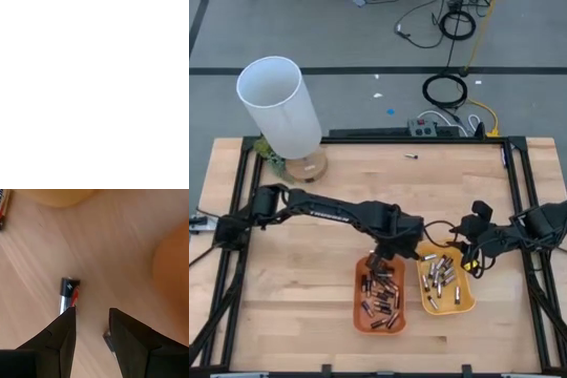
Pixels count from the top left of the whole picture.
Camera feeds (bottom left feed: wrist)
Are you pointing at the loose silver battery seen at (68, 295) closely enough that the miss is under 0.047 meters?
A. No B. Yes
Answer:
B
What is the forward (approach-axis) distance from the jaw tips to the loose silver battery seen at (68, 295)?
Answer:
18 millimeters.
